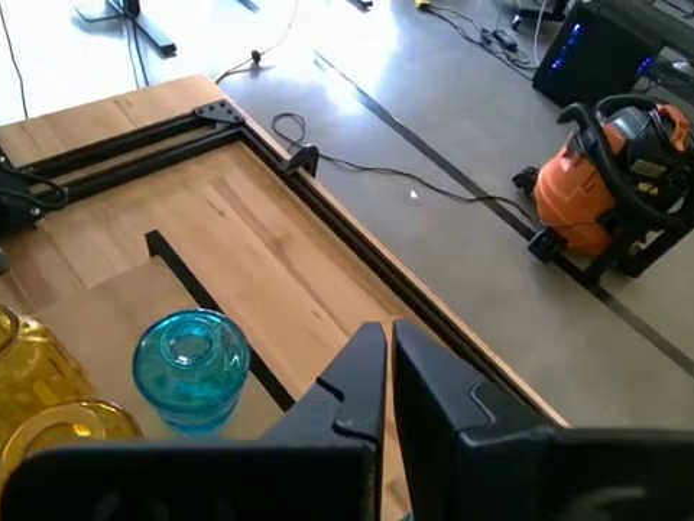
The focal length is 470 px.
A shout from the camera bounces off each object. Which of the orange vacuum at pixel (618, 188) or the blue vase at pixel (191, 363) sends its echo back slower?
The orange vacuum
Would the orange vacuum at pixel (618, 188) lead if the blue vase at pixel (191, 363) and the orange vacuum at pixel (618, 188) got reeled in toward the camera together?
No
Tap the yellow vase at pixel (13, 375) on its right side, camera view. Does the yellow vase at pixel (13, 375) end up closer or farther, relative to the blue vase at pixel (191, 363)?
Farther
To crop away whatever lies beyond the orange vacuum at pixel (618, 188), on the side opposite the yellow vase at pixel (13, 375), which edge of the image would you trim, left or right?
Right
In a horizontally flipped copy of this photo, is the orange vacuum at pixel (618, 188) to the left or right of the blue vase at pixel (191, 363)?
Left
